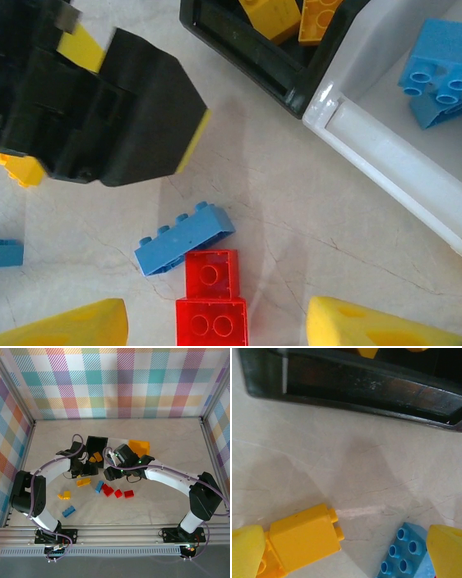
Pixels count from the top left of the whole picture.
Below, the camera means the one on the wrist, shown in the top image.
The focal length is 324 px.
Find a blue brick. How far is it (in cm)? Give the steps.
Location: (185, 238)
Opposite edges: (138, 264), (225, 212)
Span in pixels = √((225 - 138)² + (264 - 212)²) = 101 px
Actual span ≈ 6.9 cm
Distance from the camera = focal length · actual span / span in pixels = 324 · 6.9 / 101 = 22.1 cm
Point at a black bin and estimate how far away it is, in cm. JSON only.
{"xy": [280, 73], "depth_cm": 19.7}
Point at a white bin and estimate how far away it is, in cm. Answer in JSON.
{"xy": [395, 159], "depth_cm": 16.7}
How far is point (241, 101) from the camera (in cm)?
24.3
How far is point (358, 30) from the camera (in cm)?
14.9
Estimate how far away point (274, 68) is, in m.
0.199
